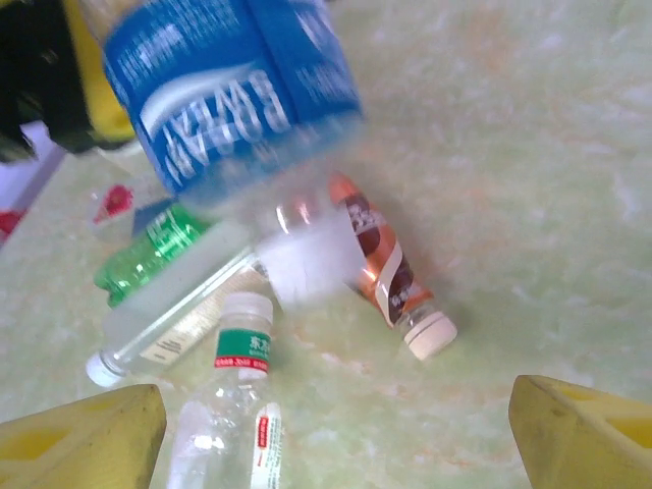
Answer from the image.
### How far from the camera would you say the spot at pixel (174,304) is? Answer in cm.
30.9

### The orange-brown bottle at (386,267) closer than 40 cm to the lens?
Yep.

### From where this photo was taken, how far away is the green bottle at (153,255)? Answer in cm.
34.6

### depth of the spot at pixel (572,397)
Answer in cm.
7.7

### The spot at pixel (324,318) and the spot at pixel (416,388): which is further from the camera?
spot at pixel (324,318)

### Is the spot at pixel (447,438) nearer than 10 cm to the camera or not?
Nope.

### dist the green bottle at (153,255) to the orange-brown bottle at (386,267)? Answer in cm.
20.8

